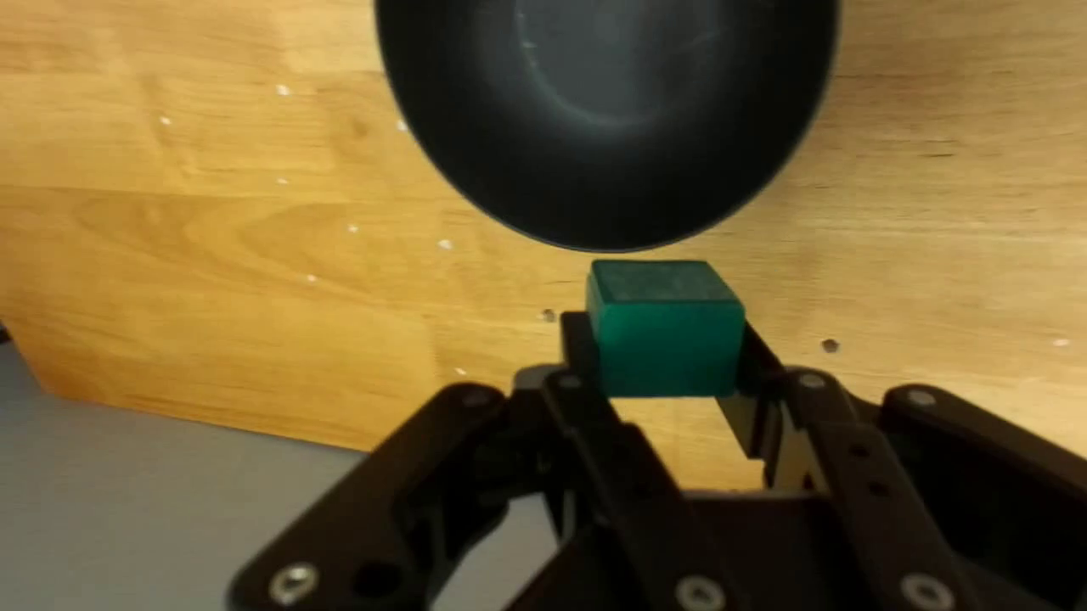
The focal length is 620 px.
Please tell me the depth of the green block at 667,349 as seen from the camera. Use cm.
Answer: About 14.2 cm.
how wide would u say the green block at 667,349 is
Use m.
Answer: roughly 0.035 m
